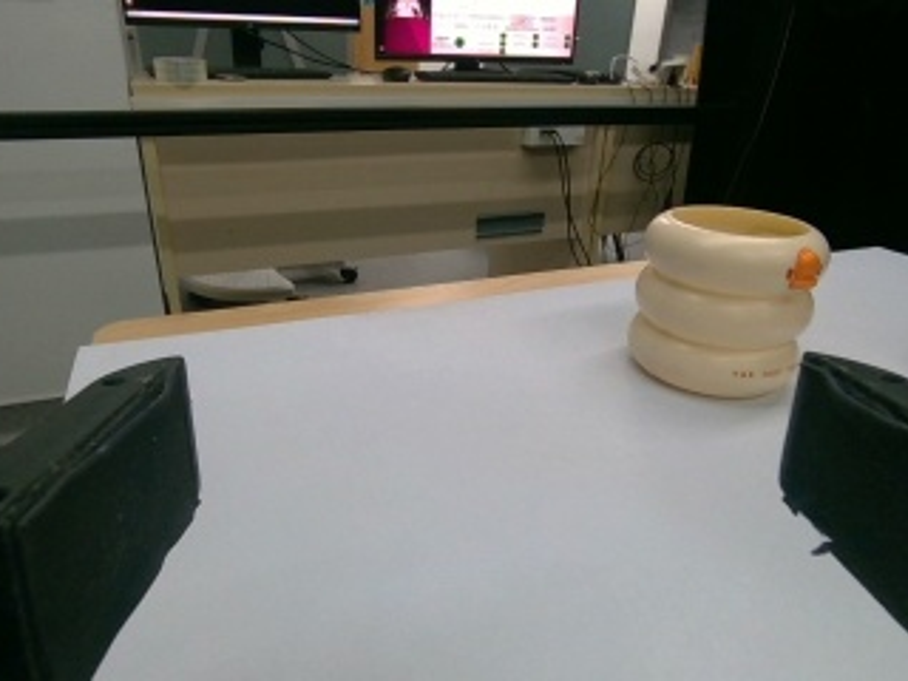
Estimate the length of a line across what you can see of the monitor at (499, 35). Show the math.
Actual size ~ 60.2 cm
Opposite edges: (375, 35), (574, 35)
Size in the image = 574 - 375 = 199 px
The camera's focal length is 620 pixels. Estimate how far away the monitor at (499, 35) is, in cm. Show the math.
Distance from the camera = focal length * actual size / size in the image = 620 * 60.2 / 199 = 187.6 cm
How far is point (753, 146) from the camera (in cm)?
142.7
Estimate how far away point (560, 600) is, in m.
0.23
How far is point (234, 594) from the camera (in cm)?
22.9
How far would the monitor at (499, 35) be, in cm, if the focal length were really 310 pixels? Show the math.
Distance from the camera = focal length * actual size / size in the image = 310 * 60.2 / 199 = 93.8 cm
